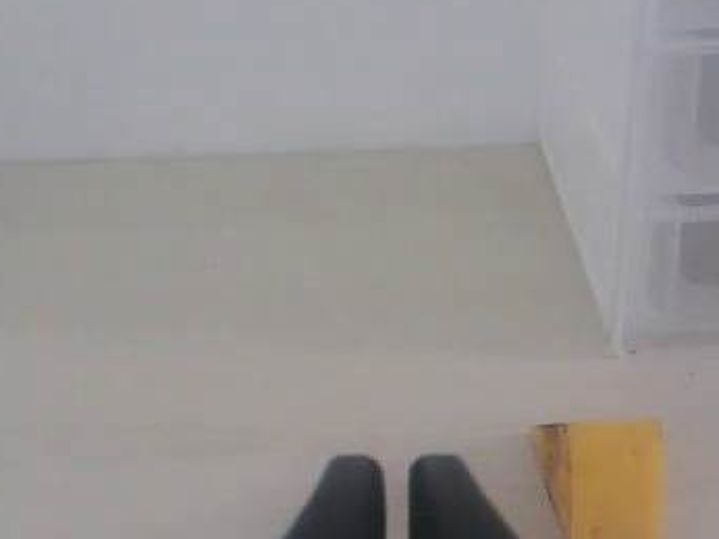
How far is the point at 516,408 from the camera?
44.2 centimetres

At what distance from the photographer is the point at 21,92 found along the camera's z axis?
68.4cm

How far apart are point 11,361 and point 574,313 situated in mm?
275

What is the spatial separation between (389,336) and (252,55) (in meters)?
0.253

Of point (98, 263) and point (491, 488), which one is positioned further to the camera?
point (98, 263)

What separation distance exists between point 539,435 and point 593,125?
0.564ft

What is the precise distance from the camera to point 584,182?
1.731ft

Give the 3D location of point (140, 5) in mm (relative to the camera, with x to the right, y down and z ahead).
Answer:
(-137, -165, 652)

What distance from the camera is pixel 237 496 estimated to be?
0.405 metres

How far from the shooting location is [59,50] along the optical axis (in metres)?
0.669

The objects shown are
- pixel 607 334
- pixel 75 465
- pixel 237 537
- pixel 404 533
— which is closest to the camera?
pixel 404 533

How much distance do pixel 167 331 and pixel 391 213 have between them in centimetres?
16.6

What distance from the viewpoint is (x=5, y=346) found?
51.0cm

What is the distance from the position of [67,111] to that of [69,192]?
6.1 centimetres

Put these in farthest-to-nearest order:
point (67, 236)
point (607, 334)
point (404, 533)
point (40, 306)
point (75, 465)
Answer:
point (67, 236), point (40, 306), point (607, 334), point (75, 465), point (404, 533)

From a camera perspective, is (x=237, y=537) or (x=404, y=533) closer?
(x=404, y=533)

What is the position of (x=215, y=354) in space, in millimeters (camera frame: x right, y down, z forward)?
(-69, 41, 493)

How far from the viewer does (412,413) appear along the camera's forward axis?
445mm

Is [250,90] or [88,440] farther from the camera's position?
[250,90]

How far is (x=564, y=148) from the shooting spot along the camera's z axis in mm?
588

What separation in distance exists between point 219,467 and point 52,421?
3.34 inches

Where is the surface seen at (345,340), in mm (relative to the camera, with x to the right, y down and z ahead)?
(-7, 34, 497)

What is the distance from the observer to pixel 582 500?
356 mm
